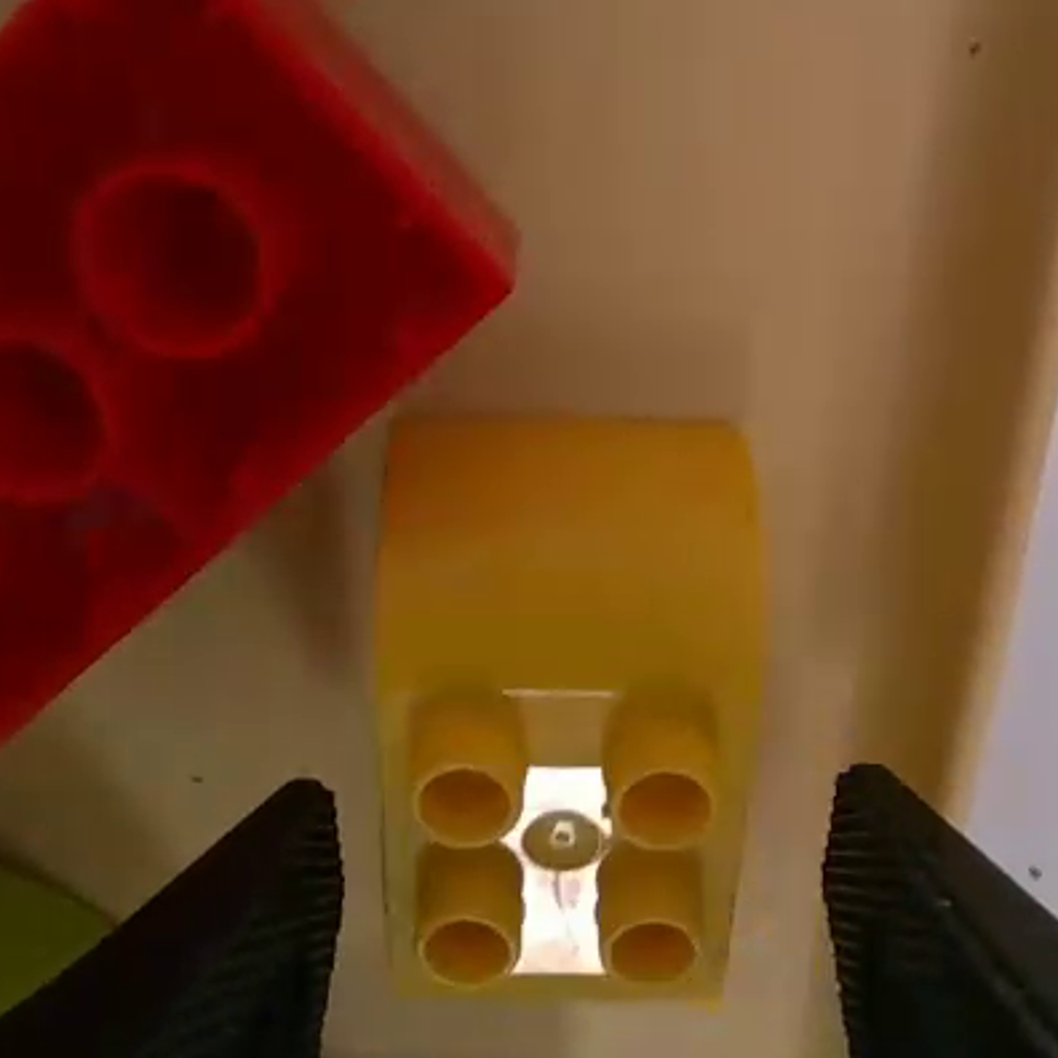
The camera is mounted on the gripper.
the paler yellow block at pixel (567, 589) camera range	8 cm
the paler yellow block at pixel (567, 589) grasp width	3 cm
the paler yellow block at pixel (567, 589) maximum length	5 cm
